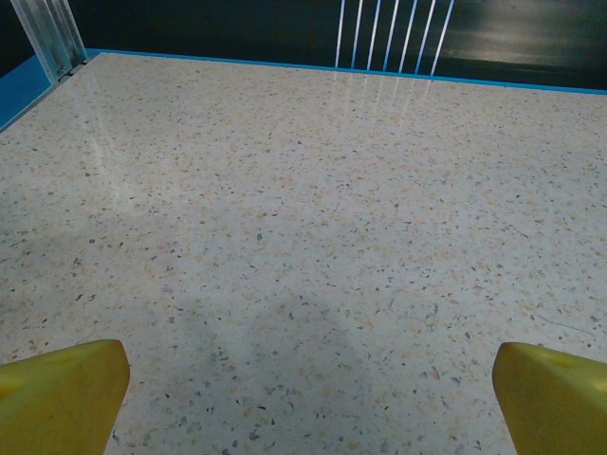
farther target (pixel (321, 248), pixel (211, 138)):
Pixel (211, 138).
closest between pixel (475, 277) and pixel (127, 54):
Pixel (475, 277).
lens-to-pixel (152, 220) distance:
23.3 centimetres.
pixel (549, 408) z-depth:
7.3 centimetres.
